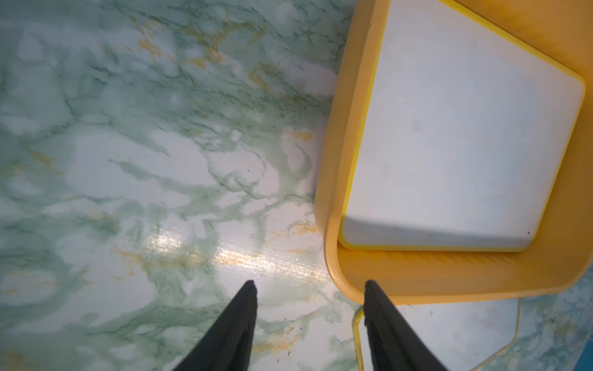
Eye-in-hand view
What depth does the camera see the spot at pixel (468, 112) at?
8.0 inches or so.

Identify the one closer to the camera: the spot at pixel (146, 35) or the spot at pixel (512, 205).
The spot at pixel (146, 35) is nearer.

the depth at the spot at pixel (214, 45)?
5.9 inches or so.

